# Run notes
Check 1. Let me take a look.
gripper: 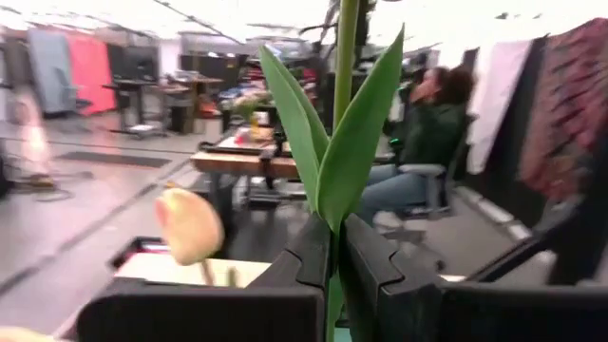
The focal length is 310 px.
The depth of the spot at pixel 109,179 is 3.2 m.
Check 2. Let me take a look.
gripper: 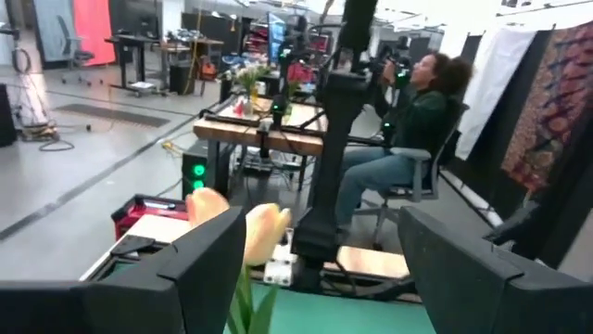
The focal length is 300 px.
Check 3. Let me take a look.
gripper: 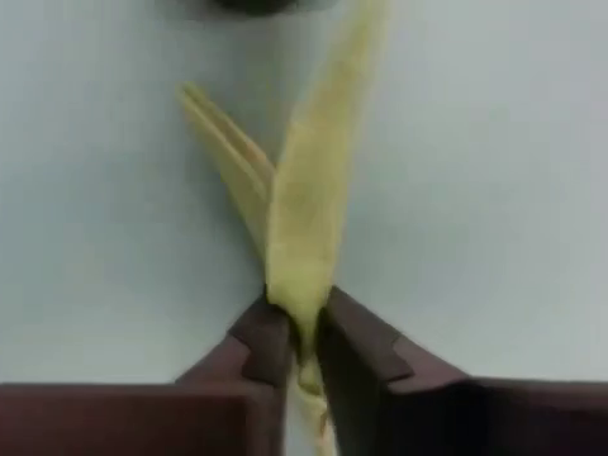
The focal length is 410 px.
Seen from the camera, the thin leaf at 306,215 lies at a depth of 0.1 m.
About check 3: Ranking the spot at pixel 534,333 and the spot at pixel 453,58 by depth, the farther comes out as the spot at pixel 534,333.
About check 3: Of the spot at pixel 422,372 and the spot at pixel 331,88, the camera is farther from the spot at pixel 331,88.
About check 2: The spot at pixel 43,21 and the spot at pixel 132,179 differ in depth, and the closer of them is the spot at pixel 132,179.
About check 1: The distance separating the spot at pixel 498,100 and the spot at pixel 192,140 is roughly 4.1 m.
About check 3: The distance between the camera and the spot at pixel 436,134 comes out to 0.1 m.
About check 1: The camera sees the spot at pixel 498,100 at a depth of 3.0 m.
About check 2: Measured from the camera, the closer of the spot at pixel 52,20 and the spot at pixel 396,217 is the spot at pixel 396,217.
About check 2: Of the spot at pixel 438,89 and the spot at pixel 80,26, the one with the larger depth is the spot at pixel 80,26.
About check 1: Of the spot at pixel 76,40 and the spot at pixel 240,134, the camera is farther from the spot at pixel 76,40.
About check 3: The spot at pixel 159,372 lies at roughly 0.1 m from the camera.
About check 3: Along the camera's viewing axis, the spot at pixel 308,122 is 0.1 m out.
